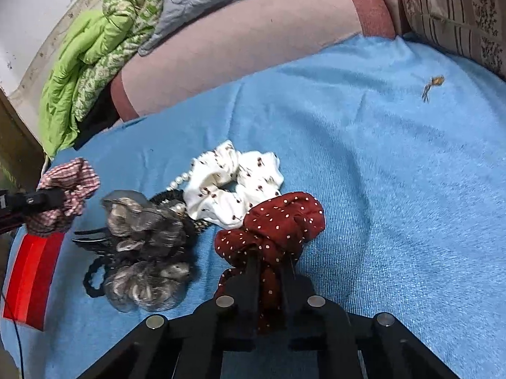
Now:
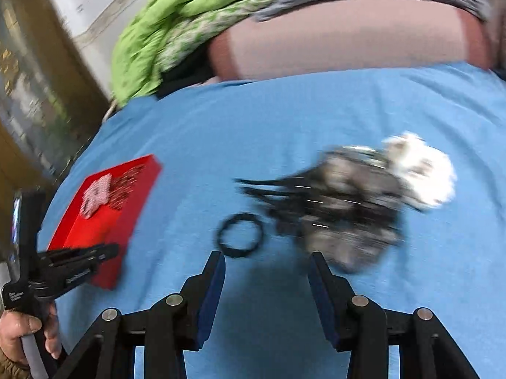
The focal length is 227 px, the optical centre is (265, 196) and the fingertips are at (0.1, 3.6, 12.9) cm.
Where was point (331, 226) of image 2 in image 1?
[126, 268]
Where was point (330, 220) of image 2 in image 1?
[136, 260]
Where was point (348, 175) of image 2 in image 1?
[121, 220]
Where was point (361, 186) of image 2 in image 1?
[131, 228]
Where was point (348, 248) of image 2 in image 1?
[140, 288]
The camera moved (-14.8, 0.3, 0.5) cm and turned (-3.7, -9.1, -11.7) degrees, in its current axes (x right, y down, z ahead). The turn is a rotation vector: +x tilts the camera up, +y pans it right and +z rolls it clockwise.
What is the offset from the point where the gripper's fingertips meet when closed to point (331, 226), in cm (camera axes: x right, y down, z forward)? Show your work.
In image 1: (126, 268)
Lens distortion: too large to triangulate
Estimated depth ≈ 16.9 cm
Right of the camera ≈ 5.1 cm
Down from the camera ≈ 2.3 cm
From the fingertips = (right, down, depth) − fingertips = (5.1, 2.3, 16.9) − (0.1, 3.6, 12.9) = (5.0, -1.3, 4.0) cm
Is that point where the fingertips would close? no
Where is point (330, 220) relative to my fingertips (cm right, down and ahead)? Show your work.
In image 1: (136, 260)
Lens distortion: too large to triangulate
Estimated depth ≈ 17.2 cm
Right of the camera ≈ 5.1 cm
Down from the camera ≈ 1.8 cm
From the fingertips = (right, down, depth) − fingertips = (5.1, 1.8, 17.2) − (0.1, 3.6, 12.9) = (5.0, -1.8, 4.3) cm
Is that point where the fingertips would close? no
